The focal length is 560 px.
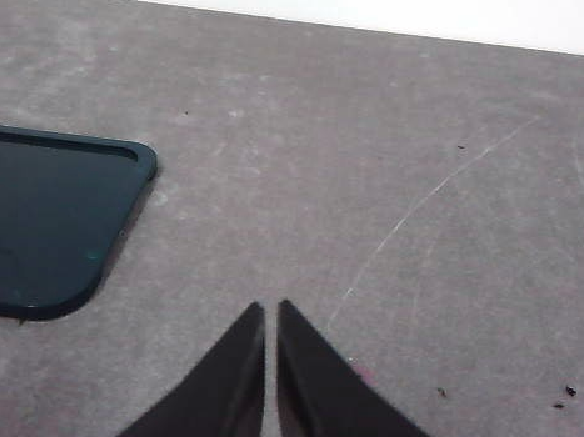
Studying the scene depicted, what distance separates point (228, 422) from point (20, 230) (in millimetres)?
270

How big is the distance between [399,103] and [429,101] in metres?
0.032

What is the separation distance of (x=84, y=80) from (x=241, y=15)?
0.262 m

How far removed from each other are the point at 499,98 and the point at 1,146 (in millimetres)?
446

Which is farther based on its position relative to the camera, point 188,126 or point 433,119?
point 433,119

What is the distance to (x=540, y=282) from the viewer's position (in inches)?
13.15

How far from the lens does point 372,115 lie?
492 millimetres

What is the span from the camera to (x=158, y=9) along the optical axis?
0.658 metres

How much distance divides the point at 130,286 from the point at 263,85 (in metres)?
0.282

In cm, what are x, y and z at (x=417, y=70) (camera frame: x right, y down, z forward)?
(13.2, -15.7, 59.5)

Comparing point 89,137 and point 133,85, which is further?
point 133,85

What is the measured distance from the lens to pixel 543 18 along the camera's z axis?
655 mm

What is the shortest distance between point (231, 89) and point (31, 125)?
6.85 inches

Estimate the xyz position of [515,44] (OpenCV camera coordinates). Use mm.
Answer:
(266, -208, 675)

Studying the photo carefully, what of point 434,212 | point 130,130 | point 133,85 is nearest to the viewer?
point 434,212

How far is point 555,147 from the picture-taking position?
18.91 inches

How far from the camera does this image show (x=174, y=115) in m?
0.448

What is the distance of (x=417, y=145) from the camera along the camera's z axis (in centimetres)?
45.5

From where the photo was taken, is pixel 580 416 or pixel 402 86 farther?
pixel 402 86

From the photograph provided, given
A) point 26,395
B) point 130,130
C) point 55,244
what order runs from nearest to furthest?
point 26,395
point 55,244
point 130,130

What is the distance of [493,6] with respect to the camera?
65.0 cm

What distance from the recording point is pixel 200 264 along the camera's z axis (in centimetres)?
30.9

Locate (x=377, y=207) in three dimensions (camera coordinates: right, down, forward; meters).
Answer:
(0.056, -0.007, 0.376)
